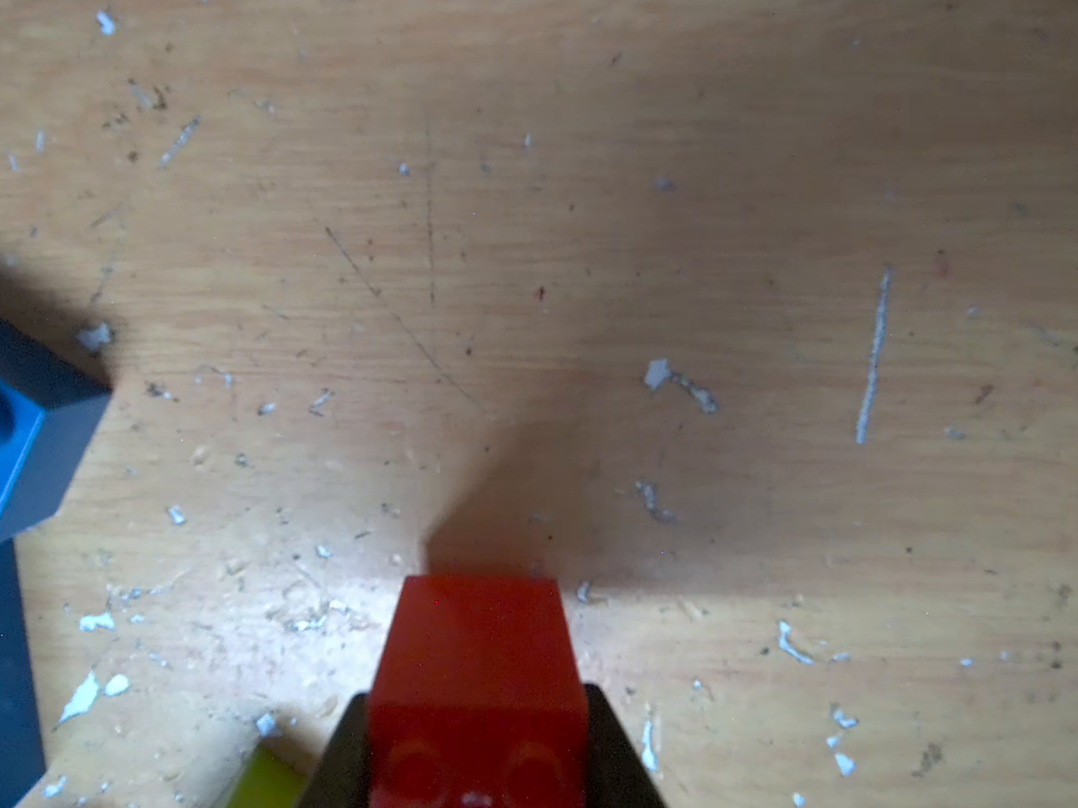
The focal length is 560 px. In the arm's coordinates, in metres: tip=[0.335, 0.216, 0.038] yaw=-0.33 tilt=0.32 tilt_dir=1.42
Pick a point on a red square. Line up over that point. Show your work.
Red square: pixel (477, 700)
Spot straight below the gripper: (459, 722)
Offset right in the image ~ 0.003 m
Offset up in the image ~ 0.016 m
Image right, in the arm's axes = (cos(yaw), sin(yaw)) = (cos(-0.33), sin(-0.33)) = (0.946, -0.324)
Image up, in the arm's axes = (-sin(yaw), cos(yaw)) = (0.324, 0.946)
Move = offset right * image right + offset up * image up = 0.003 * (0.946, -0.324) + 0.016 * (0.324, 0.946) = (0.008, 0.014) m
Target = tip + move = (0.335, 0.216) + (0.008, 0.014) = (0.343, 0.230) m
Length of the move = sqrt(0.008**2 + 0.014**2) = 0.016 m
Lined up before the move (within 0.02 m)? 0.016 < 0.02, so yes
